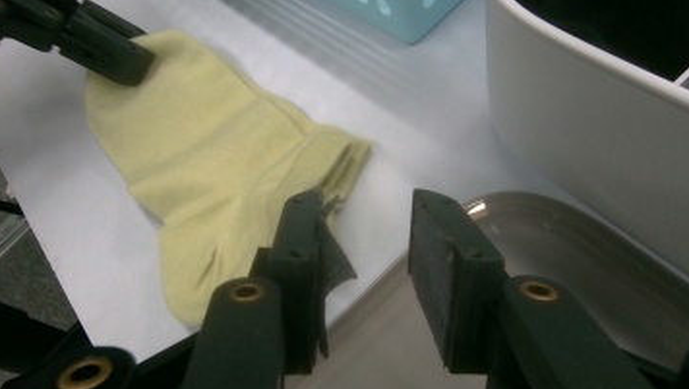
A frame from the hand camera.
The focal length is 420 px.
**distance camera the surface at column 380, row 310**
15.3 cm

**Can you tell how far the surface at column 310, row 22 is from the camera?**
22.7 cm

**Could you estimate how far the surface at column 120, row 312 is from the camera?**
18.4 cm

**Give the depth of the surface at column 308, row 227 relative to the camera.**
8.4 cm

**Of the two, the surface at column 397, row 316 and the surface at column 39, row 285, which is closest to the camera?**
the surface at column 397, row 316

